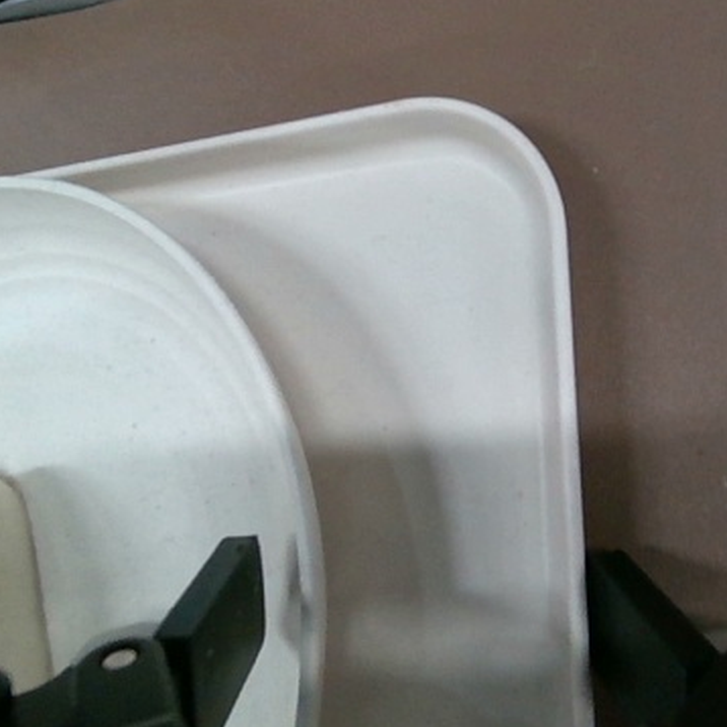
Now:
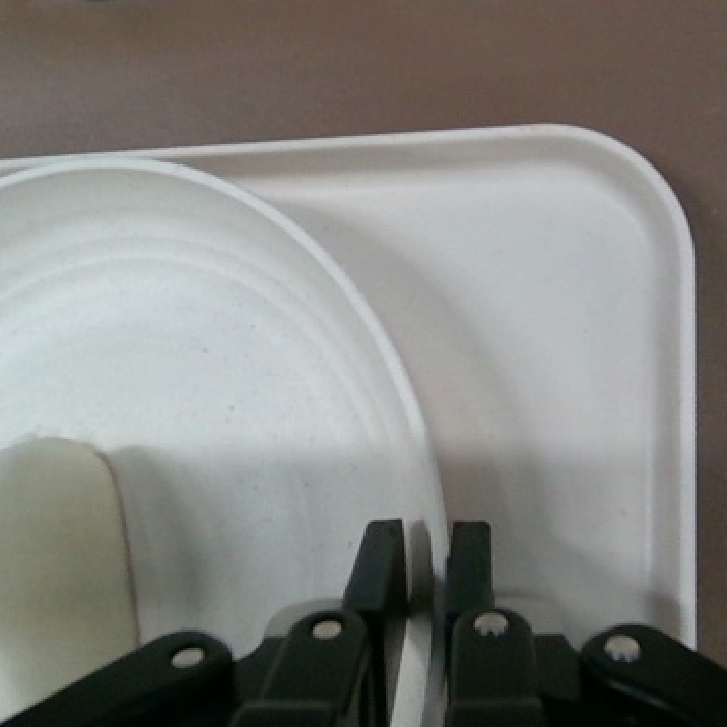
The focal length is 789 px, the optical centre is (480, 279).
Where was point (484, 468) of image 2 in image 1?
[378, 461]
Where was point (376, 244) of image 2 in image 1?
[261, 242]
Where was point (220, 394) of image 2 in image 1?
[116, 413]
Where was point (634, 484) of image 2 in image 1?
[527, 463]
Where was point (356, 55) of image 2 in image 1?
[234, 51]
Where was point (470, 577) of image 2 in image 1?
on the gripper
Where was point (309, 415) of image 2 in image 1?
[202, 424]
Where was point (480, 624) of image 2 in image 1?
on the gripper
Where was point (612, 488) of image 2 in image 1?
[505, 470]
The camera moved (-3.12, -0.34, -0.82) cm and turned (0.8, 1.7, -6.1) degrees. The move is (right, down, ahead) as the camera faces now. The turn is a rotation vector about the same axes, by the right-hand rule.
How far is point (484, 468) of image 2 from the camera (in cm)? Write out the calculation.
Same point in image 1: (378, 461)
Lens distortion: small
Corrected for the turn = (378, 461) rotated by (-0.8, -1.7, 6.1) degrees = (334, 460)
Parallax in x = 334 - 484 = -150 px
Pixels from centre = 334 - 480 = -146 px
Depth = (focal length * move right - pixels from centre * move ahead) / parallax = (789 * (-3.12) - (-146) * (-0.82)) / (-150) = (-2461.68 - 119.72) / (-150) = -2581.4 / (-150) = 17.2 cm
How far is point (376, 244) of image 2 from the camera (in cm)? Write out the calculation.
Same point in image 1: (261, 242)
Lens distortion: small
Corrected for the turn = (261, 242) rotated by (-0.8, -1.7, 6.1) degrees = (240, 228)
Parallax in x = 240 - 376 = -136 px
Pixels from centre = 240 - 480 = -240 px
Depth = (focal length * move right - pixels from centre * move ahead) / parallax = (789 * (-3.12) - (-240) * (-0.82)) / (-136) = (-2461.68 - 196.8) / (-136) = -2658.48 / (-136) = 19.5 cm
